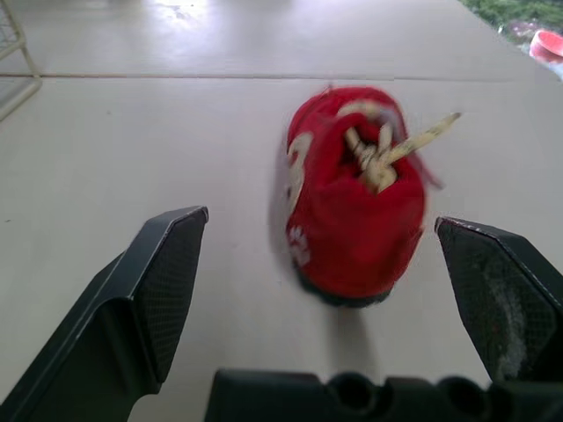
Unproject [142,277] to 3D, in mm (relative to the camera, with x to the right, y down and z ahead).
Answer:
(-26, 12, 64)

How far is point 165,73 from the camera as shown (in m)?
0.26

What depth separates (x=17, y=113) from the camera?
0.22m

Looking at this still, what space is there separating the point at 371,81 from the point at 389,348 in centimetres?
20.9

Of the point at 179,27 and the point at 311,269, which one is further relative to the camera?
the point at 179,27

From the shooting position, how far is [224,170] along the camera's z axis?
183 millimetres

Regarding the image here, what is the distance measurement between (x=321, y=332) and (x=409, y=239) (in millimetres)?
46

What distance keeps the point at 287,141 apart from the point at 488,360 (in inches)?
6.08

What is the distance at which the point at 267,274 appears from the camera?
0.457 feet

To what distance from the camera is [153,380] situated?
68 millimetres

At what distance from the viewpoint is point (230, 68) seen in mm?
271

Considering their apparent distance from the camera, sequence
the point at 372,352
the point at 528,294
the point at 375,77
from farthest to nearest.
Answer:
1. the point at 375,77
2. the point at 372,352
3. the point at 528,294

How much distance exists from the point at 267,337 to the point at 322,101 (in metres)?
0.12

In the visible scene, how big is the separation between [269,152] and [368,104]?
65 millimetres

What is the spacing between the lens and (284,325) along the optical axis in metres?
0.13

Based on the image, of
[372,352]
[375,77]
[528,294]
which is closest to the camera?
[528,294]

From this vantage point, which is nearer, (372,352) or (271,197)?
(372,352)

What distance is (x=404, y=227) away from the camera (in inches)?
4.69

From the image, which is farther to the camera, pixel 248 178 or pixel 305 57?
pixel 305 57

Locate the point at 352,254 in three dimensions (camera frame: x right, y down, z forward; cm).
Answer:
(2.5, 1.5, 12.4)

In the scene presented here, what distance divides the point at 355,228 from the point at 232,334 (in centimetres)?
5.7

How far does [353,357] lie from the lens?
0.394 feet

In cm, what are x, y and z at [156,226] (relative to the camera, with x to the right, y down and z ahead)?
(-2.8, 0.3, 7.6)
